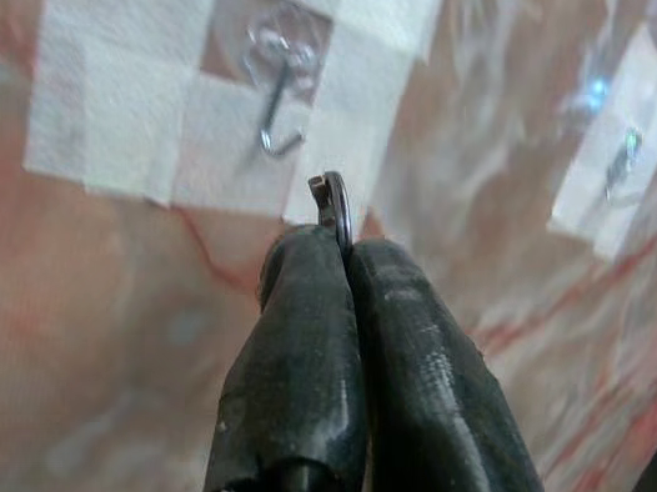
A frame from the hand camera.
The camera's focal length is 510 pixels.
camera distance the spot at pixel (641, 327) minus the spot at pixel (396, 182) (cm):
23.3
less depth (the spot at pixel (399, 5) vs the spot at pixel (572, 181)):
spot at pixel (399, 5)
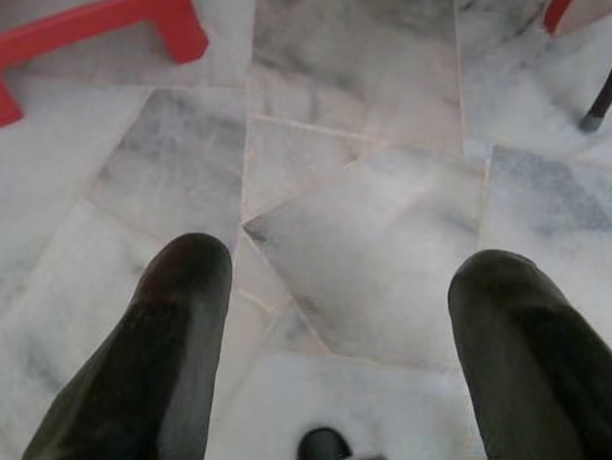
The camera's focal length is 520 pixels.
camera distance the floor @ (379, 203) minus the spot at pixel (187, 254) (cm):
63.3
